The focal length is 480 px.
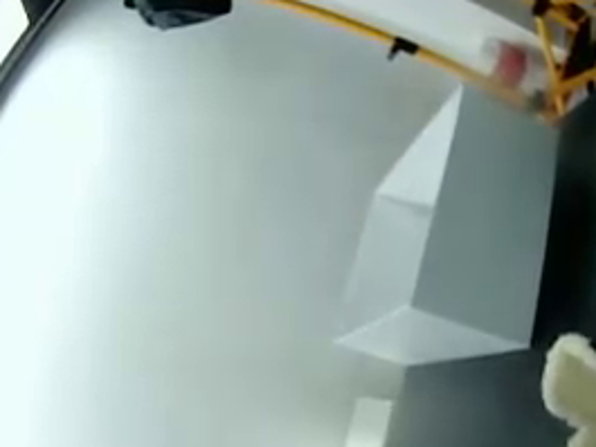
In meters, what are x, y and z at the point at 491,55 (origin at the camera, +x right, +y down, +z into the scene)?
(0.905, -0.893, 2.162)

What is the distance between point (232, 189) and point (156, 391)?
78.6 centimetres

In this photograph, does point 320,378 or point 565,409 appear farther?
point 320,378

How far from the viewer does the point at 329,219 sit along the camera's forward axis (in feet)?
5.97

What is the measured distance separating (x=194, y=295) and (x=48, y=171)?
0.84 meters

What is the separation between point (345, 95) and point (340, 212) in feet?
1.80

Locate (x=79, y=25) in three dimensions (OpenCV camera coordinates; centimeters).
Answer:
(-112.6, -102.9, 207.2)

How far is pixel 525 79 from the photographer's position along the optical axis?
210.0 cm

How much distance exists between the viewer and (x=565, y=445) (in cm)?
31.8

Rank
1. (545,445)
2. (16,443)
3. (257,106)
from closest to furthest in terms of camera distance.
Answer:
(545,445)
(16,443)
(257,106)

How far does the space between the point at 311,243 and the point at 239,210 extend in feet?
0.99

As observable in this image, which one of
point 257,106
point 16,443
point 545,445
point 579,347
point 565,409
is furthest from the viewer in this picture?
point 257,106

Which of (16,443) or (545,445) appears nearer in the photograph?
(545,445)

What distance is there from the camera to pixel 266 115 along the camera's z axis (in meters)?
1.94

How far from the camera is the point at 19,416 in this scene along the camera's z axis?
1.45 meters

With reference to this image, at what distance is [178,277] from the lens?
1.69 m

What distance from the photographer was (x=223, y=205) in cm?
179.4

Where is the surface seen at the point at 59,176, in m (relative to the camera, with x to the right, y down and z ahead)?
(-0.980, -0.238, 1.778)

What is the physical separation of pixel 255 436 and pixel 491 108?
1371 mm

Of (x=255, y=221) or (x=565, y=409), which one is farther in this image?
(x=255, y=221)

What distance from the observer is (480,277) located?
456mm

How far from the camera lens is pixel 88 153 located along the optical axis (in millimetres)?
1821

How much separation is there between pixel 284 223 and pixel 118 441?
99.7 centimetres
